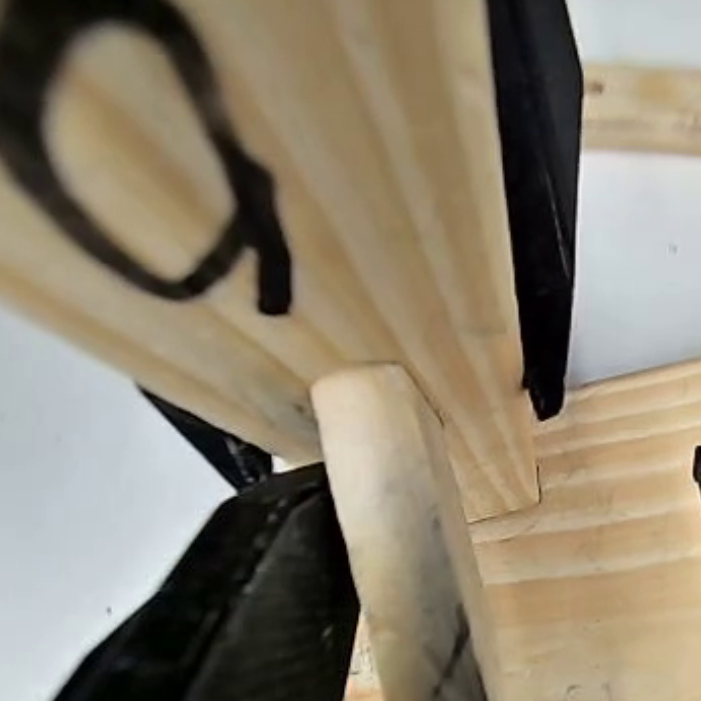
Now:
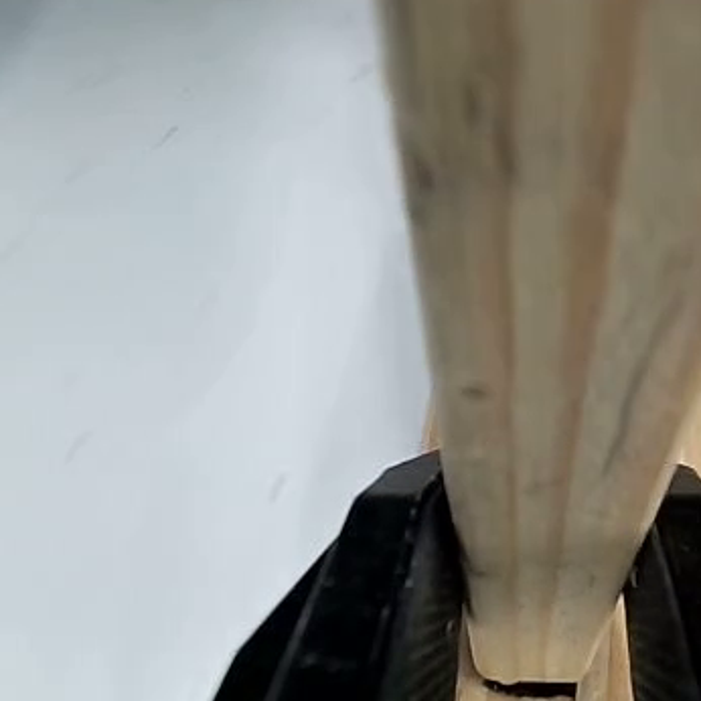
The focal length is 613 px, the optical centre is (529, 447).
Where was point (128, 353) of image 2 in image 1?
[8, 527]
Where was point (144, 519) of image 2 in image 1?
[32, 664]
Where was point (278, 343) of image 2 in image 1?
[113, 501]
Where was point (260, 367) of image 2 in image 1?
[100, 527]
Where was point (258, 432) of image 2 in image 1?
[100, 587]
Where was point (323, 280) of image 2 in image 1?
[147, 428]
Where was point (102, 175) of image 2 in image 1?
out of view
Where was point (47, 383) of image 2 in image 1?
out of view
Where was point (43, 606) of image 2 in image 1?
out of view
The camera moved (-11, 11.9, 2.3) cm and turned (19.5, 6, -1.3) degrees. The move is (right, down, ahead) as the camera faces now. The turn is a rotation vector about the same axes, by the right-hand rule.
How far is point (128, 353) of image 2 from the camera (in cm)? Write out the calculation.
Match in image 1: (8, 527)
Lens distortion: small
Corrected for the turn = (8, 527) rotated by (-19.5, -6, 1.3) degrees = (-192, 766)
Disparity in y = 766 - 353 = 413 px
Pixels from centre = 766 - 447 = 319 px
Depth = (focal length * move down - pixels from centre * move ahead) / disparity = (613 * 11.9 - 319 * 2.3) / 413 = (7294.7 - 733.7) / 413 = 6561 / 413 = 15.9 cm
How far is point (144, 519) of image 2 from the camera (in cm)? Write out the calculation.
Match in image 1: (32, 664)
Lens distortion: small
Corrected for the turn = (32, 664) rotated by (-19.5, -6, 1.3) degrees = (-229, 972)
Disparity in y = 972 - 519 = 453 px
Pixels from centre = 972 - 447 = 525 px
Depth = (focal length * move down - pixels from centre * move ahead) / disparity = (613 * 11.9 - 525 * 2.3) / 453 = (7294.7 - 1207.5) / 453 = 6087.2 / 453 = 13.4 cm
